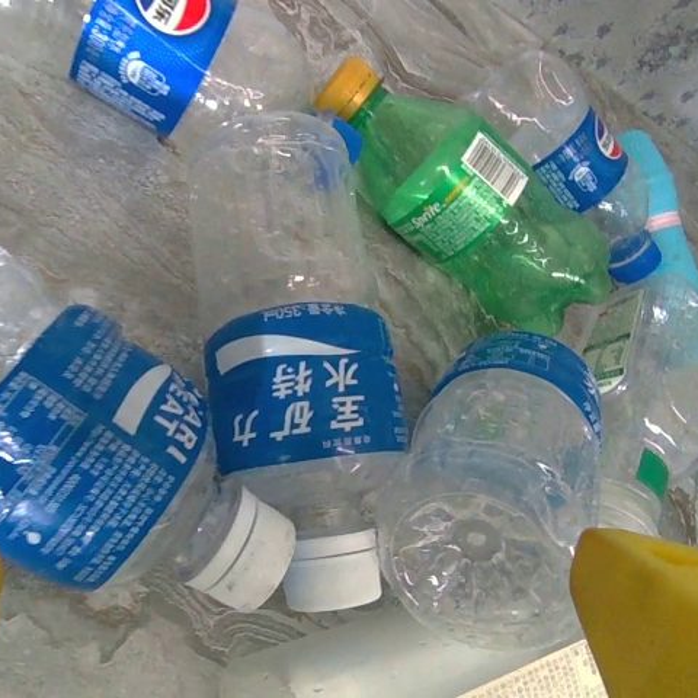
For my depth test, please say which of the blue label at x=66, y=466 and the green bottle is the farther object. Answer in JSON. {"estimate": "green bottle"}
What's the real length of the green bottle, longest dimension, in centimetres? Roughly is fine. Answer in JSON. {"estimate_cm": 15}
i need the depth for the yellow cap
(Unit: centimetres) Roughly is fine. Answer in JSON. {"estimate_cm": 24}
